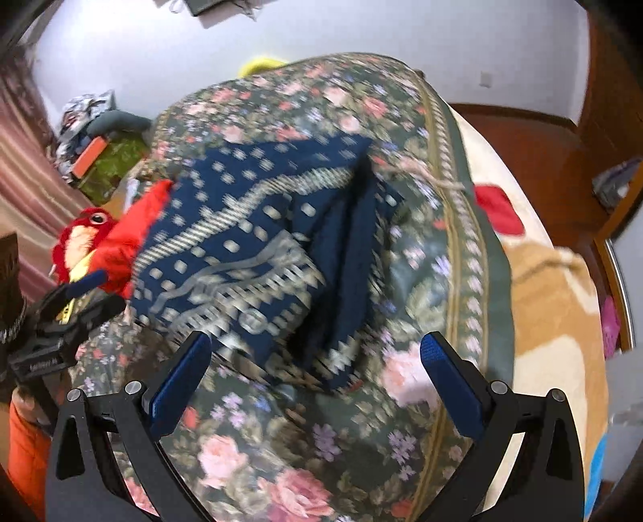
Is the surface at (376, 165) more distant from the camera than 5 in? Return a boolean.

True

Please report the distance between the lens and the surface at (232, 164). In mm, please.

Roughly 217 mm from the viewpoint.

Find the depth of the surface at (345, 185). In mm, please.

About 203 mm.

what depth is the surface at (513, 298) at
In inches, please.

The camera is 6.8 in from the surface at (513, 298).

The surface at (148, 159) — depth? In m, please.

Roughly 0.503 m.

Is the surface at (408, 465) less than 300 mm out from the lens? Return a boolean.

True

